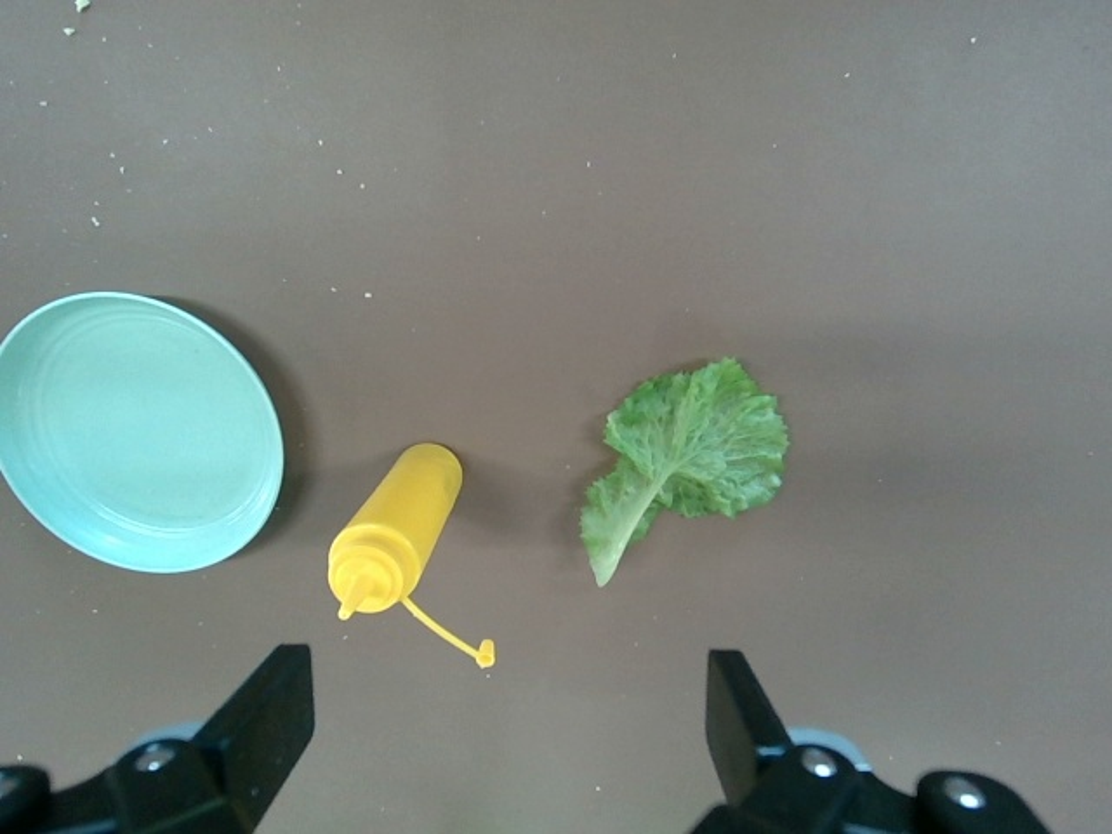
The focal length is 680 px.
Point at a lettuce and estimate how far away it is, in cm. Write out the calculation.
Location: (688, 457)
Edges: (584, 504), (777, 405)
Apparent size = √((777 - 584)² + (504 - 405)²) = 217 px
Real size ≈ 14.6 cm
Depth = focal length · real size / apparent size = 680 · 14.6 / 217 = 45.8 cm
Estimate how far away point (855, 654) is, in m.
0.51
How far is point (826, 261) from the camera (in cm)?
42.7
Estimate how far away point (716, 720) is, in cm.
13.9
